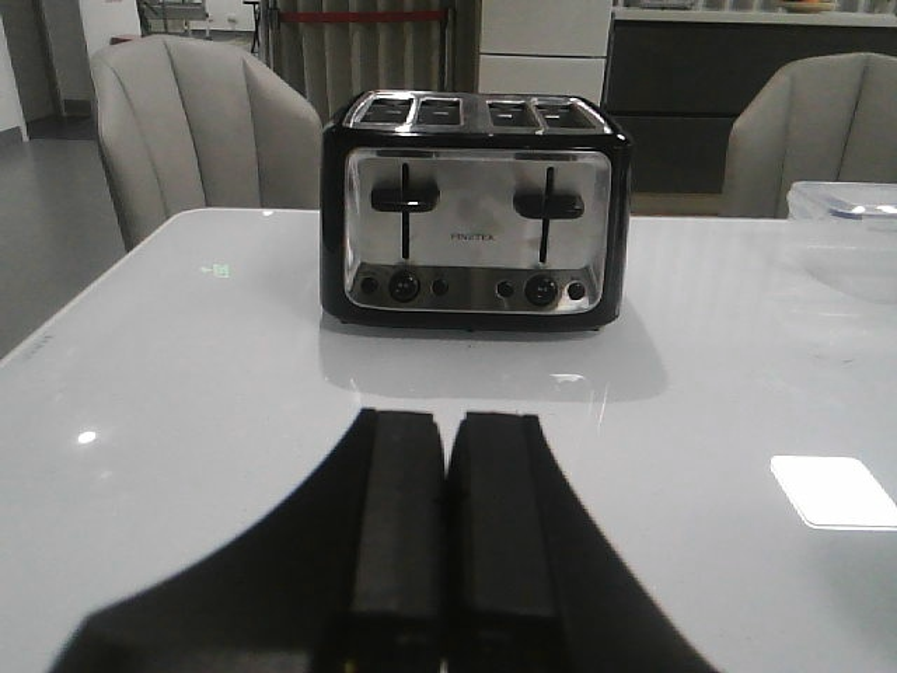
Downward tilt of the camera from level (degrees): 27
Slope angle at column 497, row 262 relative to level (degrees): 89
